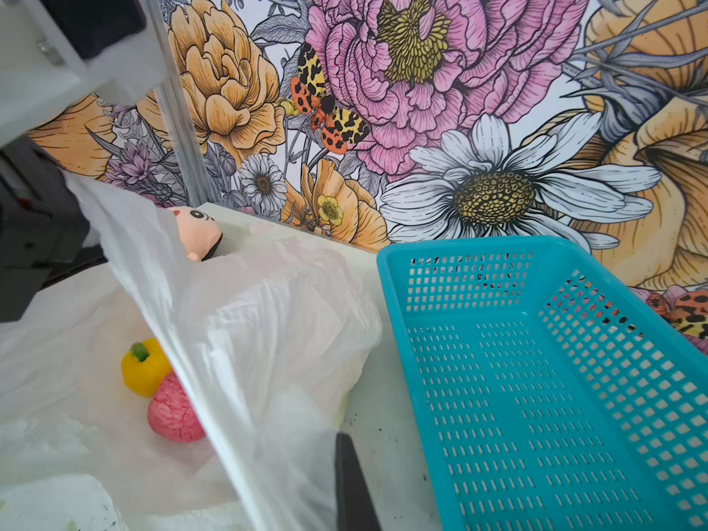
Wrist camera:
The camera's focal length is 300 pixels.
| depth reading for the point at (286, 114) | 52.5 centimetres |
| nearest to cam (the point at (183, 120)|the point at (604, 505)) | The point at (604, 505) |
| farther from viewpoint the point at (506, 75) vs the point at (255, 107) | The point at (255, 107) |
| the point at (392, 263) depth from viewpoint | 39.3 centimetres |
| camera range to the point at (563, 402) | 34.9 centimetres |
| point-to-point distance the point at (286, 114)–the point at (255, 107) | 7.1 centimetres |
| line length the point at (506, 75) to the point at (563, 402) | 36.1 centimetres |
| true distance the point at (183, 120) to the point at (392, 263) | 56.6 centimetres |
